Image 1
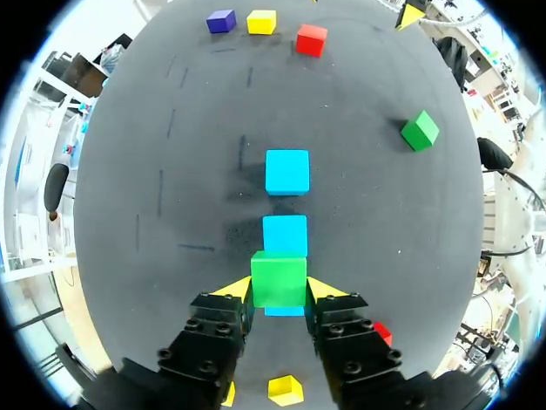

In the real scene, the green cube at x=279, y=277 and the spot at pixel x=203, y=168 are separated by 11.9 cm, point to point.
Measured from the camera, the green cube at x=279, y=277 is 9.1 cm away.
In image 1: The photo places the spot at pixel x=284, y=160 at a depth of 12.6 cm.
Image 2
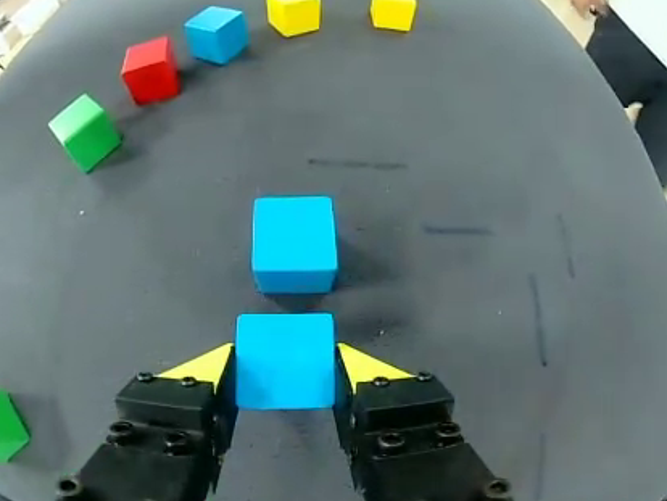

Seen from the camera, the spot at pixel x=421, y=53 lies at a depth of 21.8 cm.
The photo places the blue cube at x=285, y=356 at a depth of 9.9 cm.
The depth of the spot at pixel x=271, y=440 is 11.8 cm.
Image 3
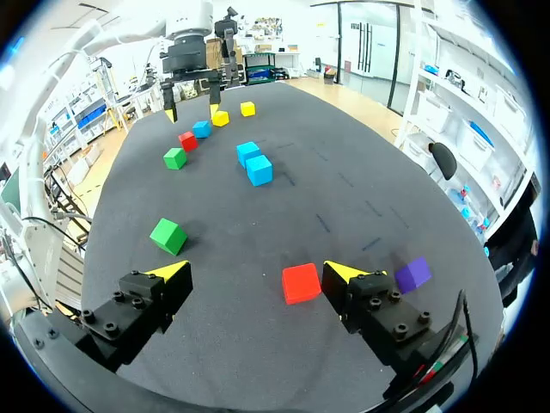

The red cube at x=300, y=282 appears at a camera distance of 14.5 cm.
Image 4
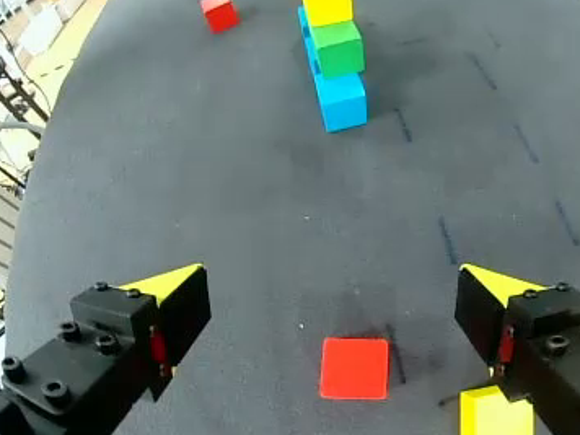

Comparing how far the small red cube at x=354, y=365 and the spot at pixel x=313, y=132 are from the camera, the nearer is the small red cube at x=354, y=365.
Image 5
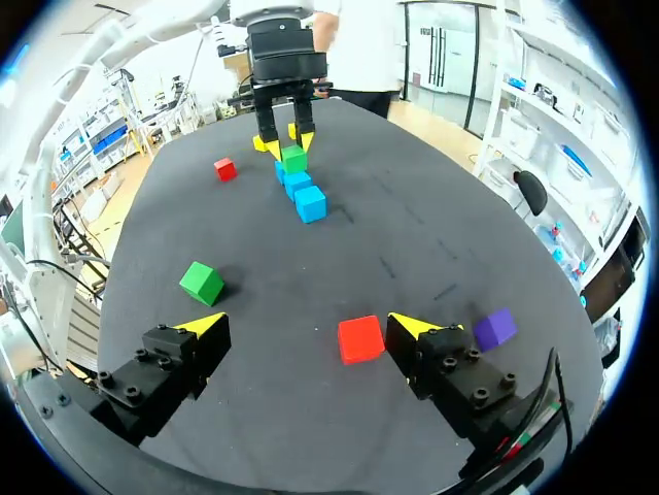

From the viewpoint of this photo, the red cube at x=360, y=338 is 14.5 cm away.
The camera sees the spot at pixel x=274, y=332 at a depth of 18.1 cm.
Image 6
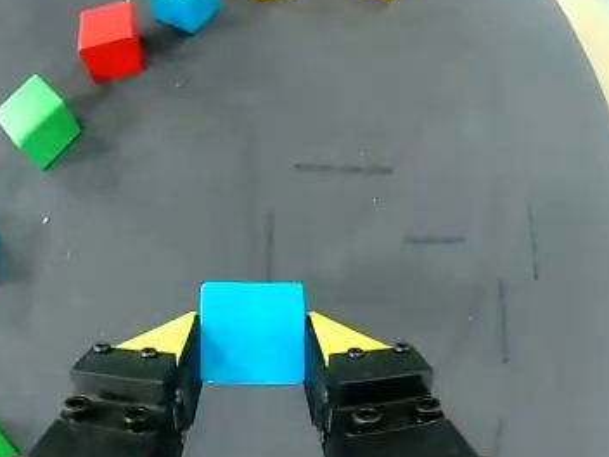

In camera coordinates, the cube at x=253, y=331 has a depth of 10.2 cm.
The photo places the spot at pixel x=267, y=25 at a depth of 19.6 cm.
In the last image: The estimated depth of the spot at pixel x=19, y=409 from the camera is 11.9 cm.
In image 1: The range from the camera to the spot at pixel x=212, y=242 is 15.4 cm.
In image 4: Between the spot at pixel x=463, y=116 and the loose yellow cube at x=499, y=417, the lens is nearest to the loose yellow cube at x=499, y=417.
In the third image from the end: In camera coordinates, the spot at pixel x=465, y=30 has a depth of 24.7 cm.
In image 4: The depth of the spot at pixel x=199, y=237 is 22.9 cm.
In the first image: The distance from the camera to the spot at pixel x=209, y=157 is 15.8 cm.
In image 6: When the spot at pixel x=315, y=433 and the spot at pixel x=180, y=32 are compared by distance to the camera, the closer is the spot at pixel x=315, y=433.
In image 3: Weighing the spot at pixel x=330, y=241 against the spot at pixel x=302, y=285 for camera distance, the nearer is the spot at pixel x=302, y=285.
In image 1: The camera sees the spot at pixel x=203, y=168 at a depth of 15.8 cm.
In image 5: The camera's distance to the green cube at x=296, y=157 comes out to 27.5 cm.
